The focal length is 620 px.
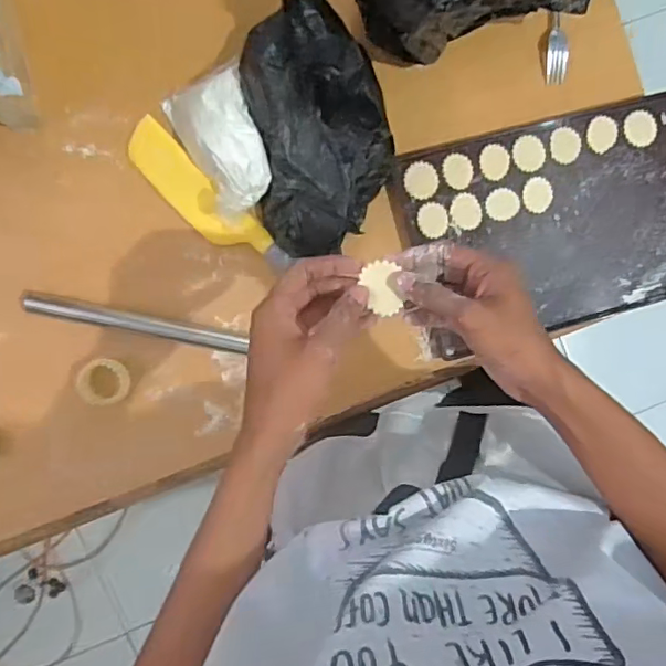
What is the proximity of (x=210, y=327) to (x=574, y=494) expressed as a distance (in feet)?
1.496

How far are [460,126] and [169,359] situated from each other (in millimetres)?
426

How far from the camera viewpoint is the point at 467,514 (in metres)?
0.399

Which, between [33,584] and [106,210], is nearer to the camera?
[106,210]

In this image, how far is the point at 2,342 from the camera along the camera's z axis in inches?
29.71

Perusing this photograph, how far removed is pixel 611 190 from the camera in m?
0.711

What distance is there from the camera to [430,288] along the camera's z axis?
453mm

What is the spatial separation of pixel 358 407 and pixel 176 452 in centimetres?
21.7

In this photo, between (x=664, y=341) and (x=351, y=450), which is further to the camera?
(x=664, y=341)

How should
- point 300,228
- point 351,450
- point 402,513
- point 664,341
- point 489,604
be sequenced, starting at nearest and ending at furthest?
point 489,604 → point 402,513 → point 351,450 → point 300,228 → point 664,341

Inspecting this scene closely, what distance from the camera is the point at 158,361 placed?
0.751 meters

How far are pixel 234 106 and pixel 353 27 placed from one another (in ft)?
0.540

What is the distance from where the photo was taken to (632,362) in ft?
4.991

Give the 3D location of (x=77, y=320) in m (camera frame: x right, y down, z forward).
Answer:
(-0.276, -0.013, 0.751)

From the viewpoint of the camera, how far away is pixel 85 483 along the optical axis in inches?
29.45

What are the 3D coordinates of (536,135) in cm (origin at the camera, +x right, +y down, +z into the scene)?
(24.1, -23.3, 70.9)

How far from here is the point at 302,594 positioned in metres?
0.402

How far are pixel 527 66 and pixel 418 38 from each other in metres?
0.169

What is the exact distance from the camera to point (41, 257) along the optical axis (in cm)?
75.0

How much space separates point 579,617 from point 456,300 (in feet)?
0.715

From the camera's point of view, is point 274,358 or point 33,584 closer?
point 274,358

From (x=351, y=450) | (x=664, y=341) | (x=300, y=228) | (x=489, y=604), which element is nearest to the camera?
(x=489, y=604)

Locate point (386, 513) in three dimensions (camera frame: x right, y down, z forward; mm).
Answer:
(37, 118, 404)
